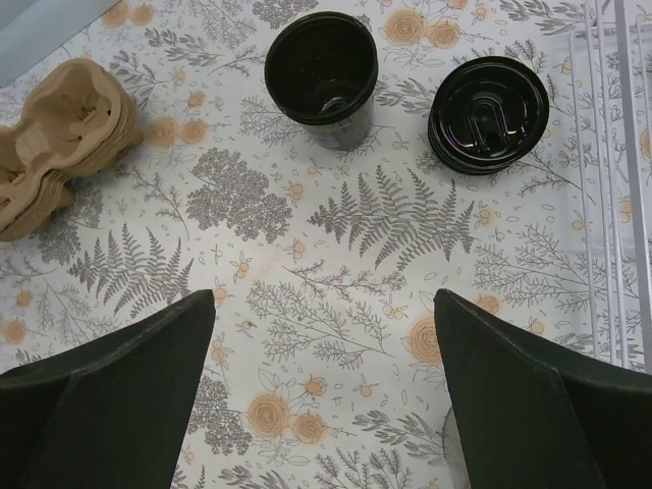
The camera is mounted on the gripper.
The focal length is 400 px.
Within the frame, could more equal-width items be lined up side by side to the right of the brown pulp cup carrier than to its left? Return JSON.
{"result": "yes"}
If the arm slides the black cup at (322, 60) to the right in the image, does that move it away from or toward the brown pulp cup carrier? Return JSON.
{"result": "away from"}
